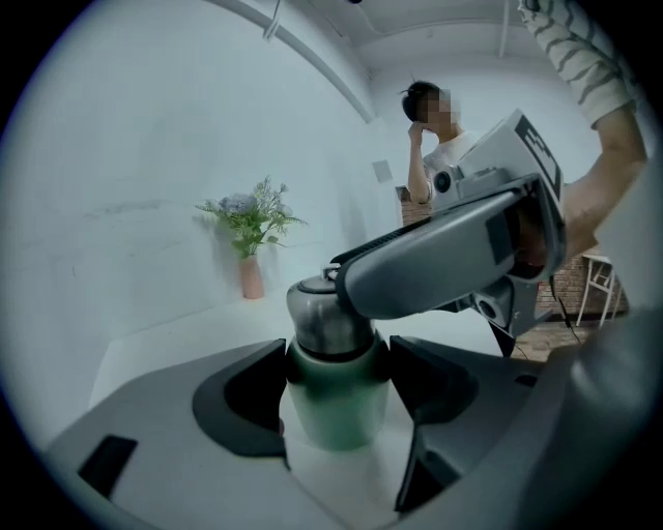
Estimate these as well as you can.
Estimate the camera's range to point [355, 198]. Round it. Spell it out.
One hundred five centimetres.
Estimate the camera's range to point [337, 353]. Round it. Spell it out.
Eight centimetres.
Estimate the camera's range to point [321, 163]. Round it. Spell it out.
Seventy-three centimetres.
